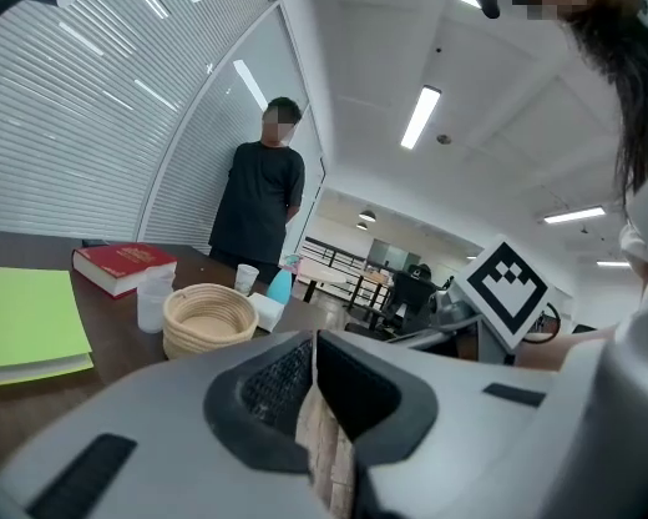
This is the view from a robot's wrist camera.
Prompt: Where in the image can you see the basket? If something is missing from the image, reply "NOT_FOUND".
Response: (209, 320)

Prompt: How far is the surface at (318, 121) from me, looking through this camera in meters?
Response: 2.04 m.

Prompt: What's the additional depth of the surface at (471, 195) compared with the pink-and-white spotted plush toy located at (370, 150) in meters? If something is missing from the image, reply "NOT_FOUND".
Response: NOT_FOUND

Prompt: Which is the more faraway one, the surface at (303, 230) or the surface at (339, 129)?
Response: The surface at (303, 230).

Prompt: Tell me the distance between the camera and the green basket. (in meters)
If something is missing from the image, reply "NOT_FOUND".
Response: NOT_FOUND

